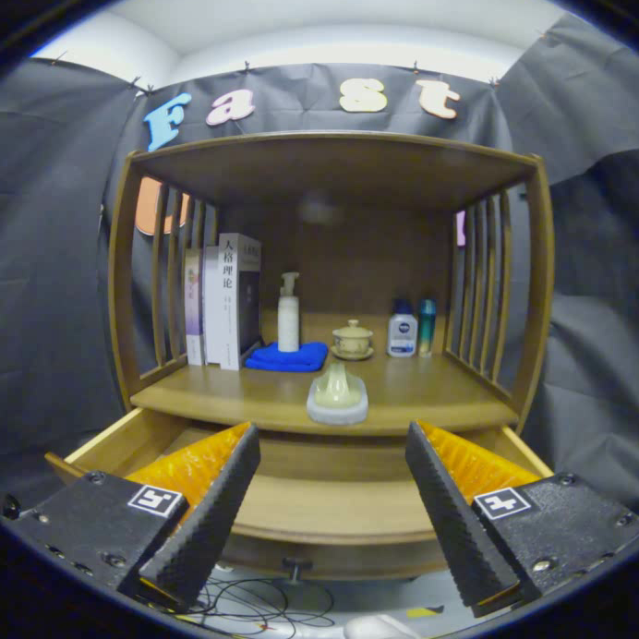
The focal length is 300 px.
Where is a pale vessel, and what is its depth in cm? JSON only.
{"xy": [337, 394], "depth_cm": 33.2}
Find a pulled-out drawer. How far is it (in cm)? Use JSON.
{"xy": [332, 505], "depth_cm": 27.9}
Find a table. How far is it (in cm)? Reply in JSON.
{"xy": [425, 394], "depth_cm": 41.6}
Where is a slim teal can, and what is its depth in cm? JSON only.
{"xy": [427, 327], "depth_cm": 63.0}
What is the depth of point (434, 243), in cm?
62.2
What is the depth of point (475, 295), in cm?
48.7
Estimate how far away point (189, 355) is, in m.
0.497
